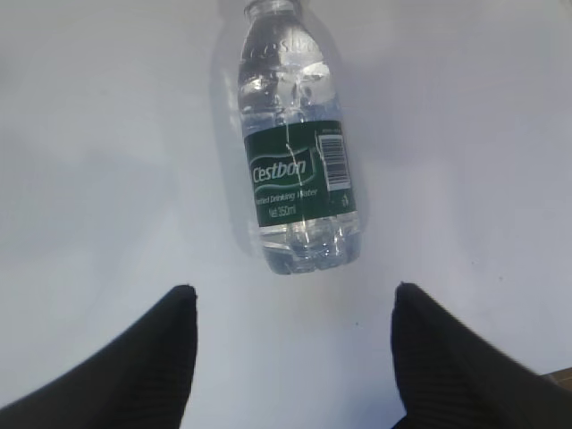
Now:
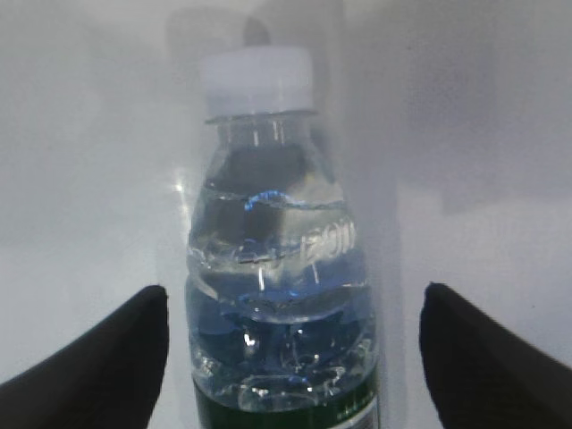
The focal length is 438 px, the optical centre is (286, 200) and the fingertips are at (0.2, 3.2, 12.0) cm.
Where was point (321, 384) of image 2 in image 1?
[315, 112]
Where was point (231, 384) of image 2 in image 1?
[266, 112]
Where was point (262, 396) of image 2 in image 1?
[286, 118]
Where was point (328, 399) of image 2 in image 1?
[319, 119]
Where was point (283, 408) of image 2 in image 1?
[297, 121]
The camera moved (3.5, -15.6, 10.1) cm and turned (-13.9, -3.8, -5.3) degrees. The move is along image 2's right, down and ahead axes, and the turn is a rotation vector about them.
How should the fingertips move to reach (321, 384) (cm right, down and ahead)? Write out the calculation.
Match in image 1: (315, 112)
Lens distortion: small
Corrected for the turn = (315, 112) rotated by (13.9, 3.8, 5.3) degrees = (362, -3)
Disparity in y = -3 − 384 = -387 px
Pixels from centre = -3 − 200 = -203 px
Depth = (focal length × move down − pixels from centre × move ahead) / disparity = (438 × (-15.6) − (-203) × 10.1) / (-387) = (-6832.8 − (-2050.3)) / (-387) = -4782.5 / (-387) = 12.4 cm
Right of the camera = (x − centre x) × depth / focal length = (321 − 286) × 12.4 / 438 = 1.0 cm
Down from the camera = (y − centre y) × depth / focal length = (384 − 200) × 12.4 / 438 = 5.2 cm
Offset = (right, down, depth) − fingertips = (1.0, 5.2, 12.4) − (0.2, 3.2, 12.0) = (0.8, 2.0, 0.4) cm
Between the fingers? no
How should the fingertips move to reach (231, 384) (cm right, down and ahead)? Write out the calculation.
Match in image 1: (266, 112)
Lens distortion: small
Corrected for the turn = (266, 112) rotated by (13.9, 3.8, 5.3) degrees = (309, -7)
Disparity in y = -7 − 384 = -391 px
Pixels from centre = -7 − 200 = -207 px
Depth = (focal length × move down − pixels from centre × move ahead) / disparity = (438 × (-15.6) − (-207) × 10.1) / (-391) = (-6832.8 − (-2090.7)) / (-391) = -4742.1 / (-391) = 12.1 cm
Right of the camera = (x − centre x) × depth / focal length = (231 − 286) × 12.1 / 438 = -1.5 cm
Down from the camera = (y − centre y) × depth / focal length = (384 − 200) × 12.1 / 438 = 5.1 cm
Offset = (right, down, depth) − fingertips = (-1.5, 5.1, 12.1) − (0.2, 3.2, 12.0) = (-1.7, 1.9, 0.1) cm
Between the fingers? maybe
